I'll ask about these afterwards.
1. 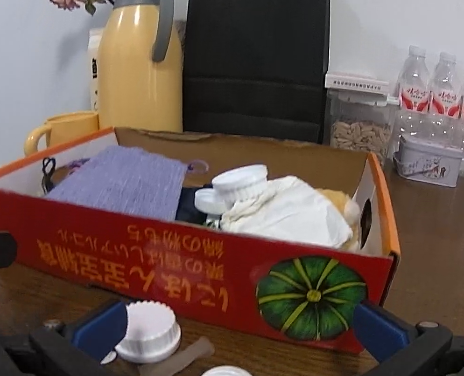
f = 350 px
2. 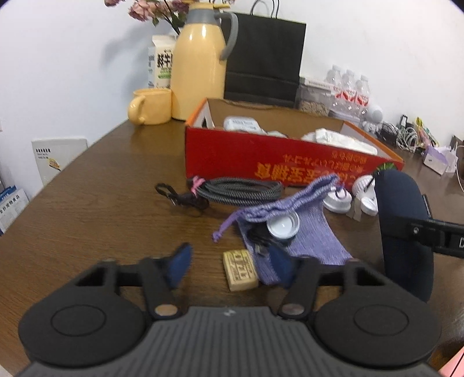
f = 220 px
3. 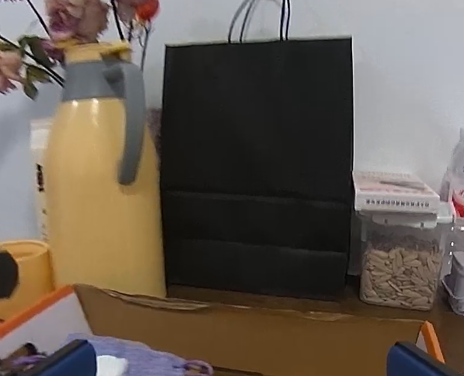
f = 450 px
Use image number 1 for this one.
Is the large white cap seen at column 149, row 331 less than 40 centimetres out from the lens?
yes
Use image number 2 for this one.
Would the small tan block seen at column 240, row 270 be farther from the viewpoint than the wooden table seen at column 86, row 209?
no
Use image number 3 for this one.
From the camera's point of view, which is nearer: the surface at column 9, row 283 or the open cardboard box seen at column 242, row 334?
the surface at column 9, row 283
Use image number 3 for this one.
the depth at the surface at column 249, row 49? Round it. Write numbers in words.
fifty-five centimetres
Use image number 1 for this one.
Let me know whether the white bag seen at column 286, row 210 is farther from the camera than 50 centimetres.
no
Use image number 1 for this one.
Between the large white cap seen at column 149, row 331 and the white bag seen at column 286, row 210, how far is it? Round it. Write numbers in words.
eleven centimetres
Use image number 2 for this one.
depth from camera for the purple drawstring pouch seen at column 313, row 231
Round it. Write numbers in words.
twenty-one centimetres
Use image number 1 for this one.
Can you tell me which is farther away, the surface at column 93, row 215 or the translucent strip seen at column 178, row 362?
the surface at column 93, row 215
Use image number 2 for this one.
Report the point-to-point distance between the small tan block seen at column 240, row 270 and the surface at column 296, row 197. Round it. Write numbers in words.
seven centimetres
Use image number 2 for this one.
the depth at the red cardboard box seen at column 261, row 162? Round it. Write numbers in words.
twenty-six centimetres
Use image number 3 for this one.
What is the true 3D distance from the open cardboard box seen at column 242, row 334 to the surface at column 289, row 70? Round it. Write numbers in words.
thirty-two centimetres
